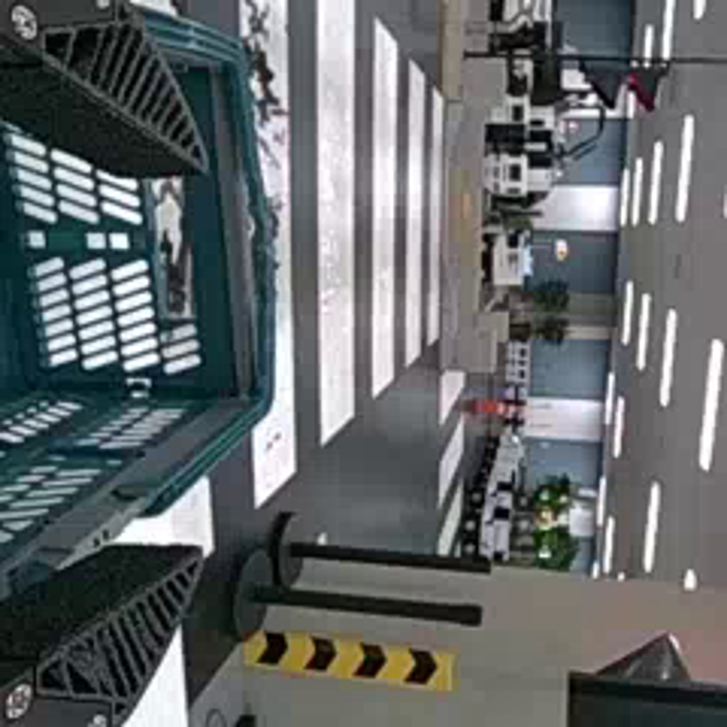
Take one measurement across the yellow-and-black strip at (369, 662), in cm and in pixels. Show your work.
Real size ≈ 78.7 cm
Endpoints: (246, 647), (453, 673)
Size in pixels = sqrt((453 - 246)^2 + (673 - 647)^2) = 209 px
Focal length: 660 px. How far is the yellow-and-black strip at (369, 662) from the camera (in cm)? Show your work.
Depth = focal length * real size / size in pixels = 660 * 78.7 / 209 = 248.5 cm
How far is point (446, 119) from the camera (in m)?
6.16
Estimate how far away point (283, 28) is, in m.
2.48
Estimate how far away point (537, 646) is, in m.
2.50
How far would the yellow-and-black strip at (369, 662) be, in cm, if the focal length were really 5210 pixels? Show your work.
Depth = focal length * real size / size in pixels = 5210 * 78.7 / 209 = 1961.9 cm
